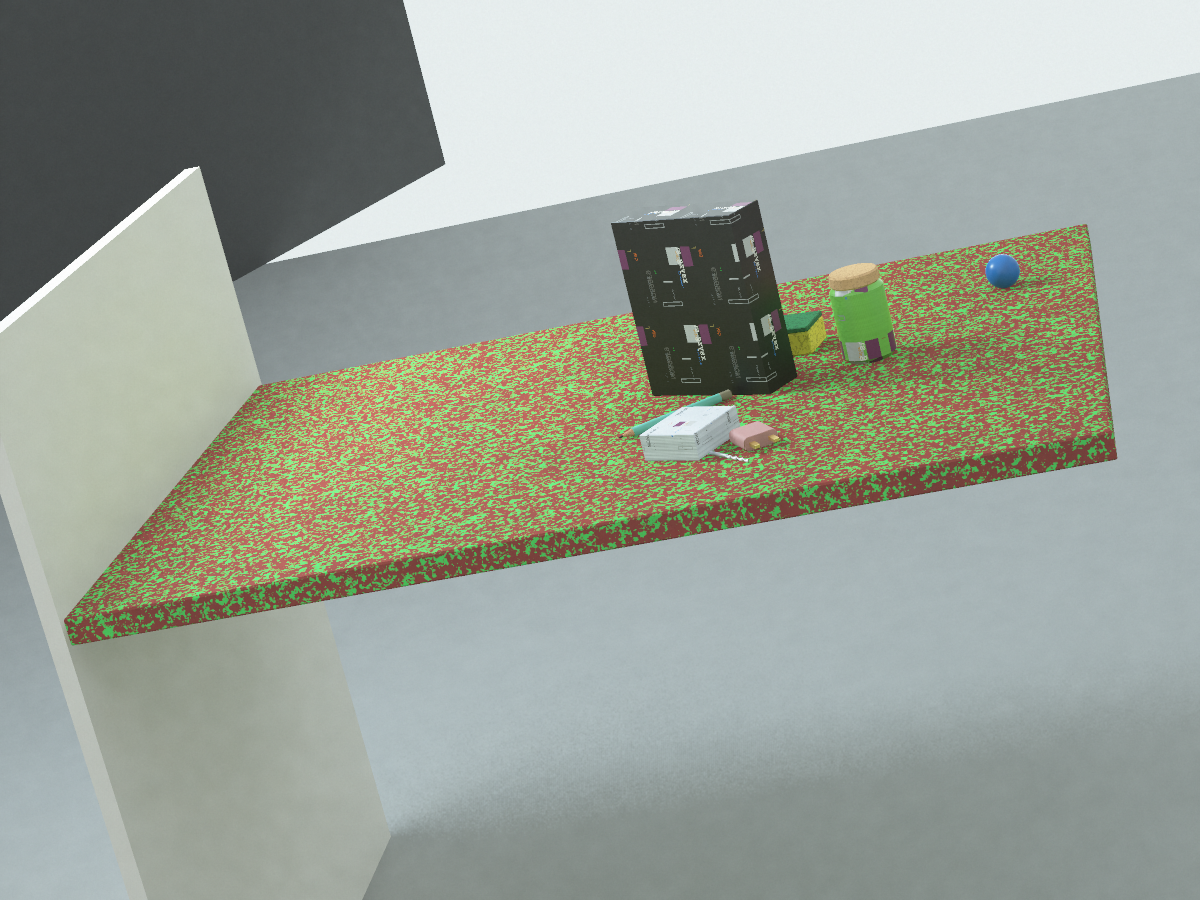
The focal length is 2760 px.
Of point [222, 203] and the pen at [700, 403], which sits deeper in the scene?
point [222, 203]
Of point [586, 290] and the ball at [1002, 271], which sits deeper in the scene?
point [586, 290]
So how far away from us is the jar at [861, 313] in this picture (feet)?
about 10.0ft
What's the depth to the box at [705, 299] (feet)?
about 10.0ft
